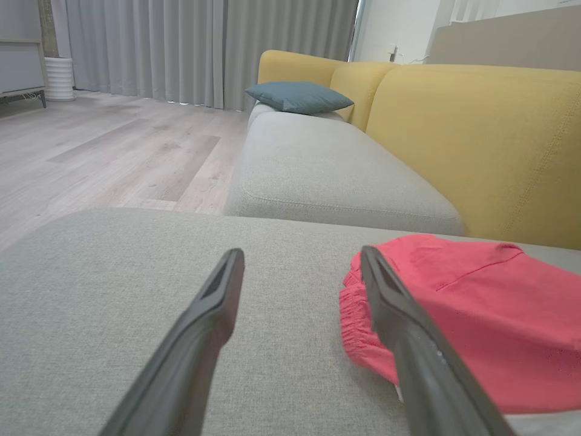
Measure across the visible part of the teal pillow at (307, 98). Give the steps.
True span ≈ 64.9 cm
Edges: (246, 90), (352, 104)
Apparent span = √((352 - 246)² + (104 - 90)²) = 107 px
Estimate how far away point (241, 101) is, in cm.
351.8
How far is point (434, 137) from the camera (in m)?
0.93
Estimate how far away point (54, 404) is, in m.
0.18
